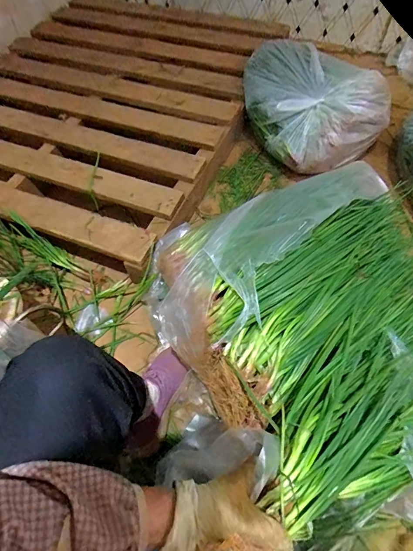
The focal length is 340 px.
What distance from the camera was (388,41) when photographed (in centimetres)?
129.3

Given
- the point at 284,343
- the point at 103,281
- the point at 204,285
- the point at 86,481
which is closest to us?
the point at 86,481

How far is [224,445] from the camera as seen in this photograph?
1.412 feet

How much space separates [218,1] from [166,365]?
1488 millimetres

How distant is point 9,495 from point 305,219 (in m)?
0.507

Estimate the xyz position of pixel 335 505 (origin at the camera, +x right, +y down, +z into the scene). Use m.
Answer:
(0.215, 0.383, 0.566)

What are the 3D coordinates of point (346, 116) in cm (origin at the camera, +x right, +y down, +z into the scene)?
(37.1, -42.2, 89.9)

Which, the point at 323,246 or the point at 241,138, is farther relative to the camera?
the point at 241,138

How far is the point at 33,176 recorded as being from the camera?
99.0 centimetres

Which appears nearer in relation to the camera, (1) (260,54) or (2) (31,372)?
(2) (31,372)

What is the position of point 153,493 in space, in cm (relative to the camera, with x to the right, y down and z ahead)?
(-5.1, 20.8, 32.5)

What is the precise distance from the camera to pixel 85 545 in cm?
26.5

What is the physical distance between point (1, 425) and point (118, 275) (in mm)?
580

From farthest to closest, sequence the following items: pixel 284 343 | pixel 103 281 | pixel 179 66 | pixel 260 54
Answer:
pixel 179 66 > pixel 260 54 > pixel 103 281 > pixel 284 343

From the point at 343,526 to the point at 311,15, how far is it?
1.654 meters

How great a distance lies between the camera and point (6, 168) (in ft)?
3.418

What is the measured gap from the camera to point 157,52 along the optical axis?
1.181 meters

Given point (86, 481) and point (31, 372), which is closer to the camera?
point (86, 481)

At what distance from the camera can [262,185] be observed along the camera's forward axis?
1.043 metres

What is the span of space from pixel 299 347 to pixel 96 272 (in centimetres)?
58.0

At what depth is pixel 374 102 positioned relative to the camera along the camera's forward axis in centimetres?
90.6

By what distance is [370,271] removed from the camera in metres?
0.591
